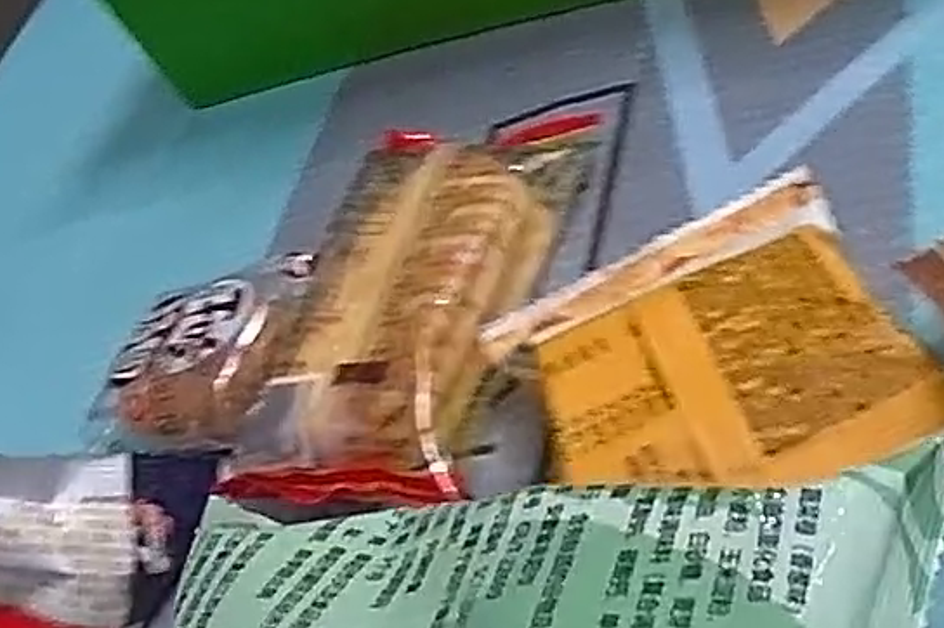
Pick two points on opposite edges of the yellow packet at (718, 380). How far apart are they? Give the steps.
Actual span ≈ 5.5 cm
Endpoints: (552, 467), (874, 300)
Apparent span = √((874 - 552)² + (467 - 300)²) = 363 px
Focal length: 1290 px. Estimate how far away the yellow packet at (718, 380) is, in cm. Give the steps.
Distance = focal length × actual span / apparent span = 1290 × 5.5 / 363 = 19.5 cm
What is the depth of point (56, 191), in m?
0.399
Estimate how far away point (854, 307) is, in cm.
19.0
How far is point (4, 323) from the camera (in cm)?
36.1
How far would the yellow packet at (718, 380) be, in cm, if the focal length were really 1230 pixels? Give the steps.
Distance = focal length × actual span / apparent span = 1230 × 5.5 / 363 = 18.6 cm
